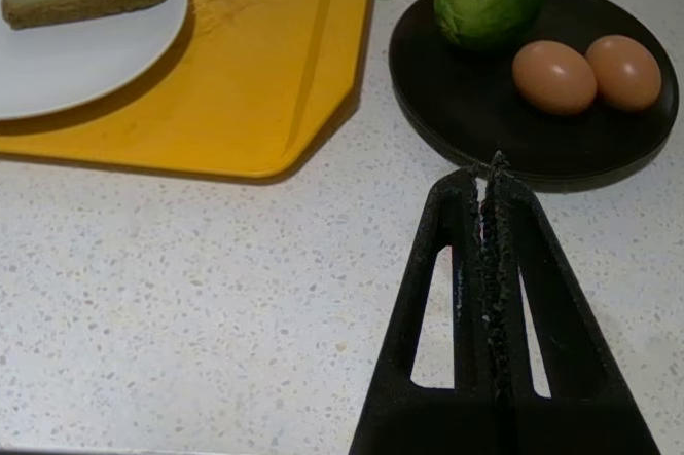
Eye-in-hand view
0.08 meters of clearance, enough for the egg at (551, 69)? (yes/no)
yes
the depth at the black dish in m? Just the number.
0.444
